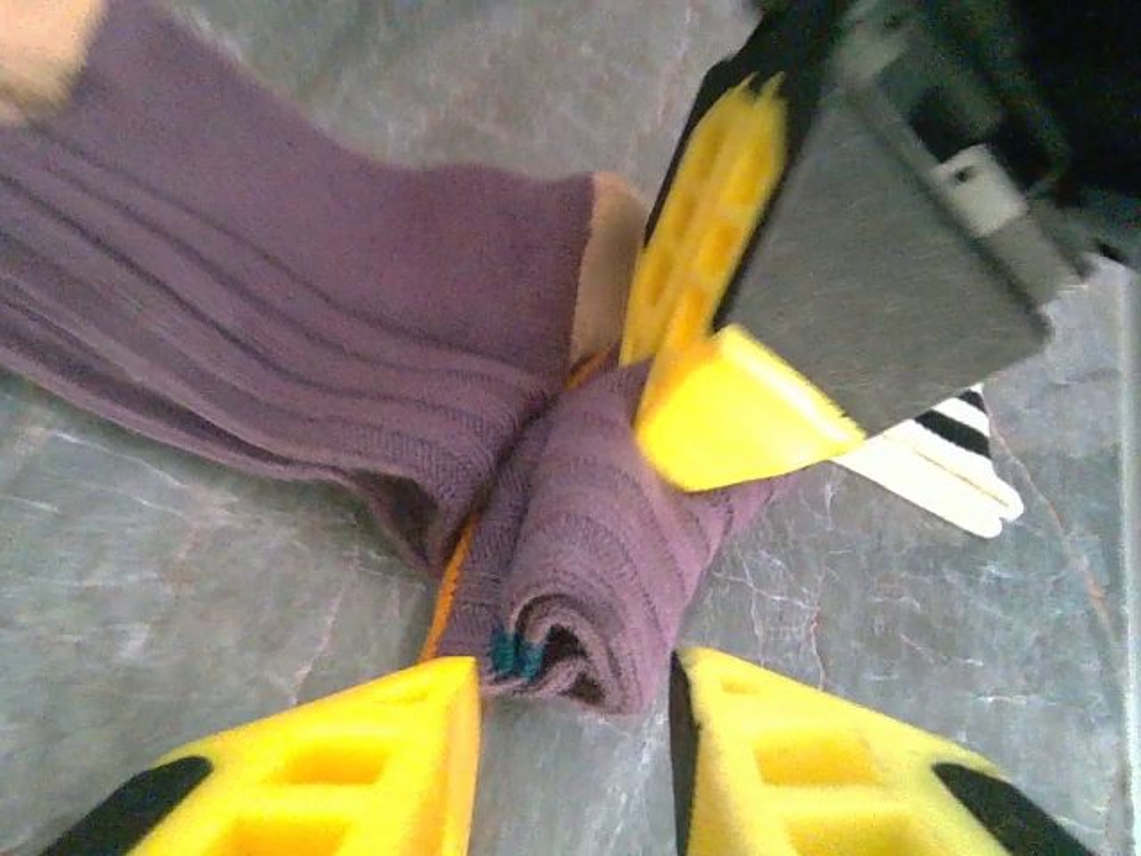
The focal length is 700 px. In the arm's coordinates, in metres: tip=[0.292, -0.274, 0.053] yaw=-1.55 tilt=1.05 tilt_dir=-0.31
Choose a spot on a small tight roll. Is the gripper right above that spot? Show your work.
Small tight roll: pixel (589, 580)
Spot straight below the gripper: (509, 708)
Gap right in the image ≈ 0.006 m
Gap up in the image ≈ 0.017 m
Image right, in the arm's axes = (cos(yaw), sin(yaw)) = (cos(-1.55), sin(-1.55)) = (0.021, -1.000)
Image up, in the arm's axes = (-sin(yaw), cos(yaw)) = (1.000, 0.021)
Move = gap right × image right + gap up × image up = 0.006 × (0.021, -1.000) + 0.017 × (1.000, 0.021) = (0.017, -0.006) m
Goal = tip + move = (0.292, -0.274) + (0.017, -0.006) = (0.309, -0.280) m
Length of the move = √(0.017² + (-0.006)²) = 0.018 m
Lined up (within 0.02 m)? 0.018 < 0.02, so yes
